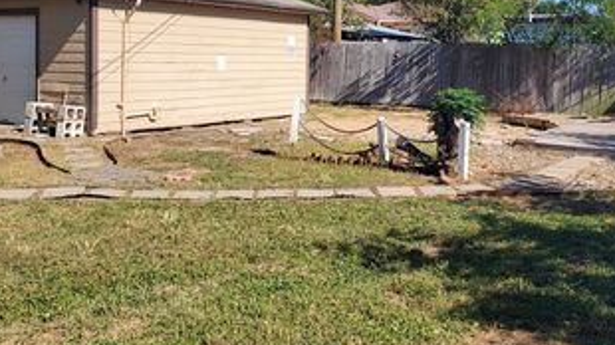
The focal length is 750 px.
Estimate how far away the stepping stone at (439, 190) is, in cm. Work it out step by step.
Endpoints: (419, 191), (455, 191)
True size ≈ 38.4 cm
Apparent size = 455 - 419 = 36 px
Depth = focal length · true size / apparent size = 750 · 38.4 / 36 = 800.0 cm
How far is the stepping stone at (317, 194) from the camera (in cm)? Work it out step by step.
Endpoints: (296, 194), (334, 193)
True size ≈ 38.4 cm
Apparent size = √((334 - 296)² + (194 - 193)²) = 38 px
Depth = focal length · true size / apparent size = 750 · 38.4 / 38 = 757.9 cm
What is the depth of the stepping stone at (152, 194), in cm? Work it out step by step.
Endpoints: (130, 195), (170, 194)
True size ≈ 39.3 cm
Apparent size = √((170 - 130)² + (195 - 194)²) = 40 px
Depth = focal length · true size / apparent size = 750 · 39.3 / 40 = 736.9 cm
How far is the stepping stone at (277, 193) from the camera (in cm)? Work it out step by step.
Endpoints: (257, 193), (293, 193)
True size ≈ 36.5 cm
Apparent size = 293 - 257 = 36 px
Depth = focal length · true size / apparent size = 750 · 36.5 / 36 = 760.4 cm
